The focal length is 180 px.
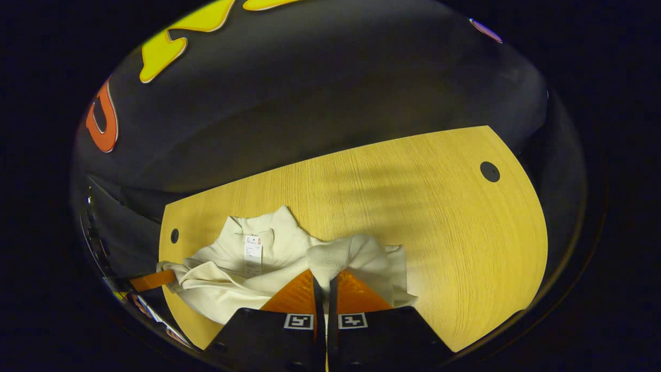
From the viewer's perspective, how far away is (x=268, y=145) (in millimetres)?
328

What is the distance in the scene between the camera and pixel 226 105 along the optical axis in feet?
0.729

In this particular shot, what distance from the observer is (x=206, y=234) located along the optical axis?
349mm

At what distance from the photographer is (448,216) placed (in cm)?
25.6

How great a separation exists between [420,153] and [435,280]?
0.964 ft

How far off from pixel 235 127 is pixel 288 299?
1.016 ft

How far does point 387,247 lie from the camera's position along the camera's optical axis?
0.253m

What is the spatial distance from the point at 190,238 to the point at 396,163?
0.580 metres

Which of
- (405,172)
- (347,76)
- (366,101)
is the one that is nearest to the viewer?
(347,76)

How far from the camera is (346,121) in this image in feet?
1.023

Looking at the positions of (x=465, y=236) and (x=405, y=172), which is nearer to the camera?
(x=465, y=236)

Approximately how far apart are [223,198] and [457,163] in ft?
1.907

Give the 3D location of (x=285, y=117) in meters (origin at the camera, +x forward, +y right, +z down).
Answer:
(0.276, -0.079, -0.137)

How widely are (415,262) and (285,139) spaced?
34.3 cm

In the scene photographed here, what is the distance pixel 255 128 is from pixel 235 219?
0.228 m

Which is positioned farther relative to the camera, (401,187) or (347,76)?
(401,187)

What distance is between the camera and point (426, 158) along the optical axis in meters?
0.336

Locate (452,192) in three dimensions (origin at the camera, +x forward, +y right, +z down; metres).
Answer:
(0.277, 0.238, 0.014)

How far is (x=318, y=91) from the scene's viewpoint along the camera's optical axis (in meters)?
0.242

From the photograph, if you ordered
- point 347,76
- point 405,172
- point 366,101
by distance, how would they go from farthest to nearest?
point 405,172, point 366,101, point 347,76

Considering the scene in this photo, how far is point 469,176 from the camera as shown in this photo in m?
0.284

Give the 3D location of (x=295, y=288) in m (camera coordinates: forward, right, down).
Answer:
(0.100, -0.024, 0.081)

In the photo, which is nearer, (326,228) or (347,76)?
(347,76)
